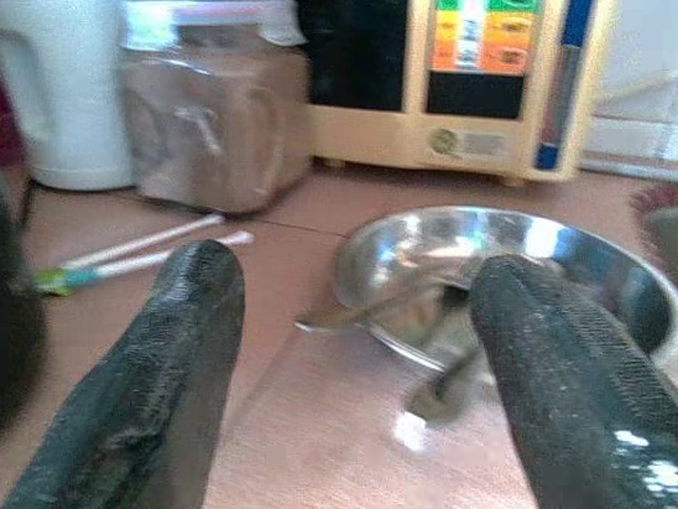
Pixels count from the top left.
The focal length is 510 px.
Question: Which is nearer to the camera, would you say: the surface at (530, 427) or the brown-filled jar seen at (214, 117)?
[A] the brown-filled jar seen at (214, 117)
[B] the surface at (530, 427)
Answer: [B]

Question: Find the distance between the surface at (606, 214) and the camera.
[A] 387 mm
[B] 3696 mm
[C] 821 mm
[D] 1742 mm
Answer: [A]

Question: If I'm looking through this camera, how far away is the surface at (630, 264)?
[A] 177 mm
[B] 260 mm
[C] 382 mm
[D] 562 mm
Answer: [B]

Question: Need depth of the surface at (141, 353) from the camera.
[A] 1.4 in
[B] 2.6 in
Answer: [B]

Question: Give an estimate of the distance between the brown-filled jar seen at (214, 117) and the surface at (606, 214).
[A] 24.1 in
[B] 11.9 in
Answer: [B]

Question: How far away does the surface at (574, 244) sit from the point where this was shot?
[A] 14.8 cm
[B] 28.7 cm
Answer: [B]

